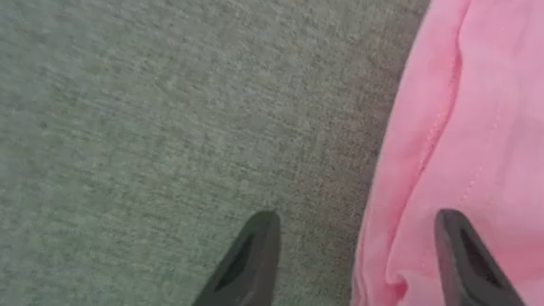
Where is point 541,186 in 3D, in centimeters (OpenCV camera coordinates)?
(8.6, 1.0, 13.7)

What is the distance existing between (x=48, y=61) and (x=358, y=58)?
0.258 feet

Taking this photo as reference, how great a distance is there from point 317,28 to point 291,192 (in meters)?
0.05

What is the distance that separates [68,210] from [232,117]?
4.5 cm

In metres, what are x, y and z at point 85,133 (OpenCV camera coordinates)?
(-0.044, -0.004, 0.125)

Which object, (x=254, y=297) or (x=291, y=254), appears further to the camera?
(x=291, y=254)

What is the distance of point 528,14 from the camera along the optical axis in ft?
0.49

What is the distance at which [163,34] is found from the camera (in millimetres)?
129

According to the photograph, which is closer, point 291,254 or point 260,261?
point 260,261

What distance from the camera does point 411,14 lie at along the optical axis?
0.14 m

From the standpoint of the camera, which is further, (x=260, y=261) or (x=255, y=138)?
(x=255, y=138)

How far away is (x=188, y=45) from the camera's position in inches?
5.13

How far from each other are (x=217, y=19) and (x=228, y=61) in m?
0.01

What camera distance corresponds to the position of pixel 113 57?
0.13m

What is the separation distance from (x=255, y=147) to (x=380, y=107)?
0.130 ft

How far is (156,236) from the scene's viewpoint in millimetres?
127

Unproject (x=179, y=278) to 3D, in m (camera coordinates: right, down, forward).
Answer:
(-0.024, 0.033, 0.127)

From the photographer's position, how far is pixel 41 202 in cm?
12.3

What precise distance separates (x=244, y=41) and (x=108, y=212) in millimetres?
56

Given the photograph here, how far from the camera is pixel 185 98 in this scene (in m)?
0.13

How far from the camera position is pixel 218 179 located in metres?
0.13
